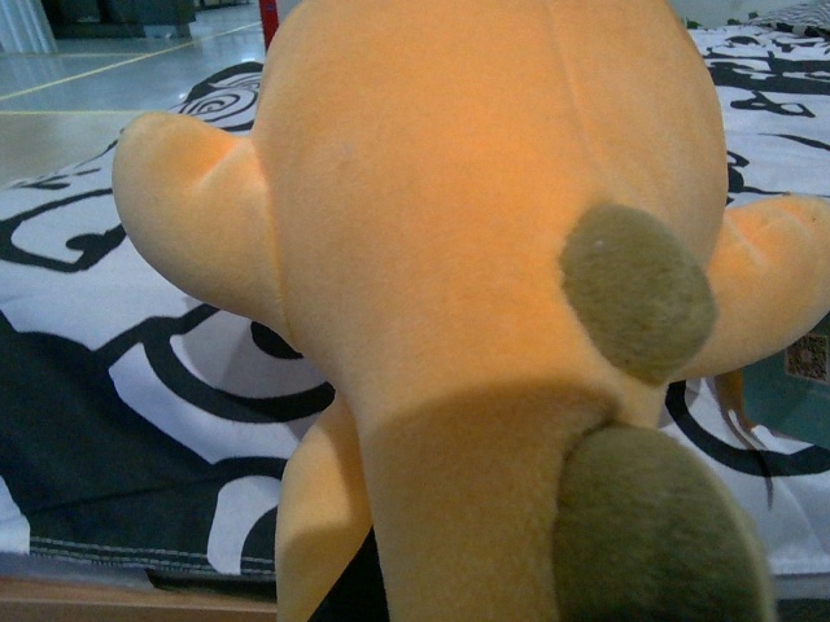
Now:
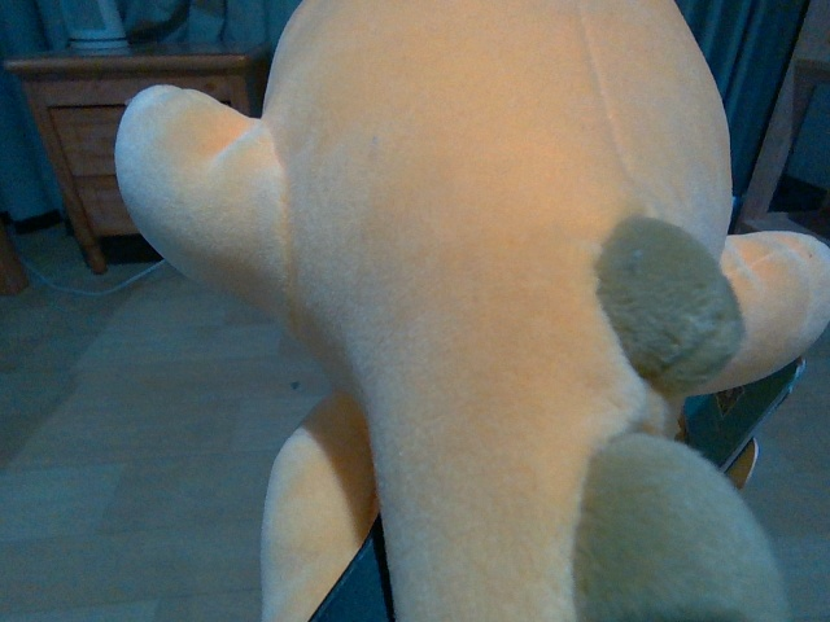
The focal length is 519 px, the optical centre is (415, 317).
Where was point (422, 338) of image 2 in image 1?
moved
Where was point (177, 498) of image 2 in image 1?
hidden
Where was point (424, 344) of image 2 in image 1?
moved
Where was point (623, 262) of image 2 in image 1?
moved
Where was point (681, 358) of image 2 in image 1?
on the gripper
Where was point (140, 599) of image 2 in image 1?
out of view
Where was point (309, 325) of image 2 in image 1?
on the gripper
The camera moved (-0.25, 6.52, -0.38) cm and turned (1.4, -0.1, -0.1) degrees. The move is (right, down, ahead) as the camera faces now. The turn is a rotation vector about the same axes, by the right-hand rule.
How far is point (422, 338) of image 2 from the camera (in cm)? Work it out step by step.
In image 1: it moved, so can't triangulate
Depth by eye ~ 6.6 cm
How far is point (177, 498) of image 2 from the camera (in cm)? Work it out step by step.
In image 1: hidden, so can't triangulate
Depth by eye ~ 73.8 cm
